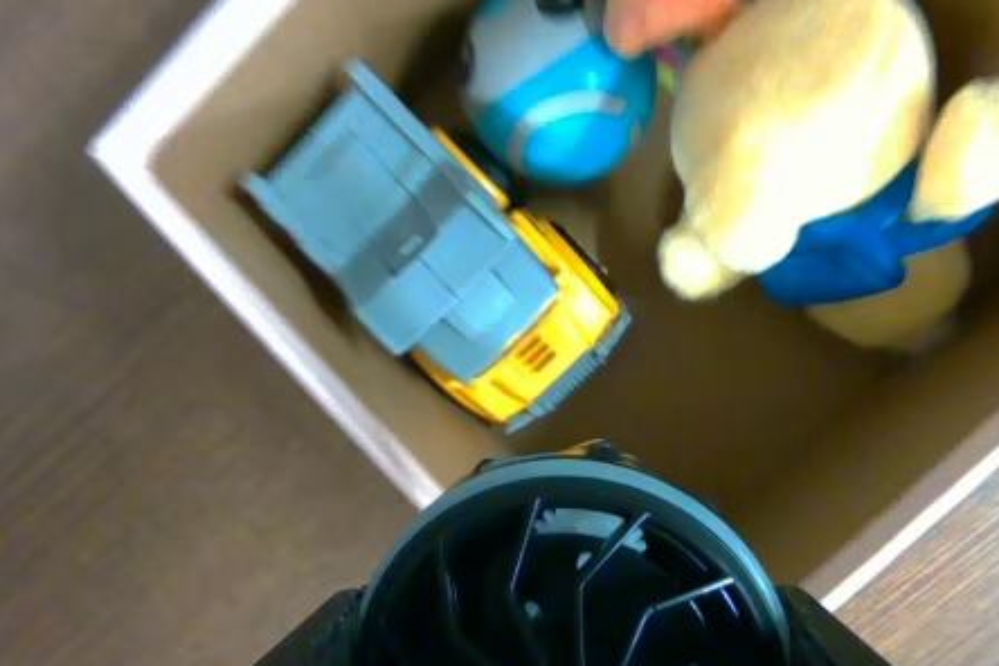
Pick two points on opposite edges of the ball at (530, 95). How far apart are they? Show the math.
Physical size ~ 4.2 cm
Opposite edges: (478, 133), (604, 43)
Size in pixels = sqrt((604 - 478)**2 + (133 - 43)**2) = 155 px
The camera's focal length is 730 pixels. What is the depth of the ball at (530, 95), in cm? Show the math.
Distance from the camera = focal length * physical size / size in pixels = 730 * 4.2 / 155 = 19.8 cm
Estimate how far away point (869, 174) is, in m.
0.161
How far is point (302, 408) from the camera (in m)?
0.271
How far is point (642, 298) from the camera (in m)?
0.254
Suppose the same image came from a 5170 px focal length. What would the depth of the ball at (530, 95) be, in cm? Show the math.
Distance from the camera = focal length * physical size / size in pixels = 5170 * 4.2 / 155 = 140.1 cm
